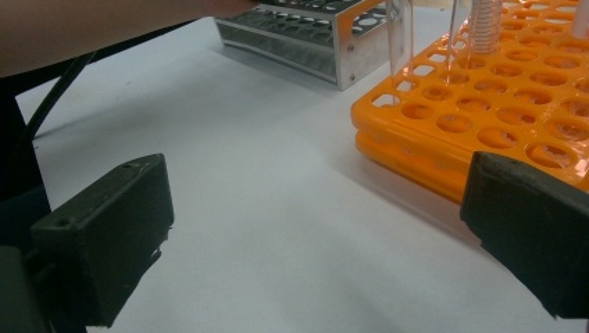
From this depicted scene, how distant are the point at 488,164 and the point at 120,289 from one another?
0.305 feet

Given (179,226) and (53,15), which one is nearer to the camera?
(179,226)

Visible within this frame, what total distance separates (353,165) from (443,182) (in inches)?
2.66

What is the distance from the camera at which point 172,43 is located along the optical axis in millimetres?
503

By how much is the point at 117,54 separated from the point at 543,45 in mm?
575

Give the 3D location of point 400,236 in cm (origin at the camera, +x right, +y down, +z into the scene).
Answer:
(6.2, 4.1, 17.6)

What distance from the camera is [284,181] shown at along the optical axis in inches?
8.89

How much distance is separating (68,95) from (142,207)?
0.464 m

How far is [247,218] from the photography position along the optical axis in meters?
0.206

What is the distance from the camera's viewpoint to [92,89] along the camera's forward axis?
1.393ft

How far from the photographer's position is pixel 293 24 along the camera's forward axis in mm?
325

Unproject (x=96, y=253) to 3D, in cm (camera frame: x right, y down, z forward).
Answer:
(-4.0, 1.8, 6.0)

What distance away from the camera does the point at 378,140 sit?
0.654ft

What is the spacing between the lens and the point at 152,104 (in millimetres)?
357

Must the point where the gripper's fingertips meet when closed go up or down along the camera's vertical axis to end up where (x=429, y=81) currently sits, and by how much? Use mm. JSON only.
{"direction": "up", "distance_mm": 63}

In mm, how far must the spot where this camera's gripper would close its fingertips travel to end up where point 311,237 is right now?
83

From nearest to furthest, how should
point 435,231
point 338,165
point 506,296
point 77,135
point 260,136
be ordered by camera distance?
point 506,296, point 435,231, point 338,165, point 260,136, point 77,135

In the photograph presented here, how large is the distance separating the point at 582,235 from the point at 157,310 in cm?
18.6

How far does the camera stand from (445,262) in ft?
0.523

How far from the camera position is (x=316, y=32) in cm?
30.6

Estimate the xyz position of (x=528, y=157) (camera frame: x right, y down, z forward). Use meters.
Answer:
(0.112, -0.004, 0.143)

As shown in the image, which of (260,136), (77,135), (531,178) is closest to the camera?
(531,178)

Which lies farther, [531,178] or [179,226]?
[179,226]

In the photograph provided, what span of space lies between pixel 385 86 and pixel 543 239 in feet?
0.508

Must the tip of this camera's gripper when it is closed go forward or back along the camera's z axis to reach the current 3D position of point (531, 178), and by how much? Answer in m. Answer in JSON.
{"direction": "back", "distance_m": 0.044}

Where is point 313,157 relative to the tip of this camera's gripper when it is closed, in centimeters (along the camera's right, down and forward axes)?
(0.6, -1.3, 12.7)

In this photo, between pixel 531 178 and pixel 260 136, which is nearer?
pixel 531 178
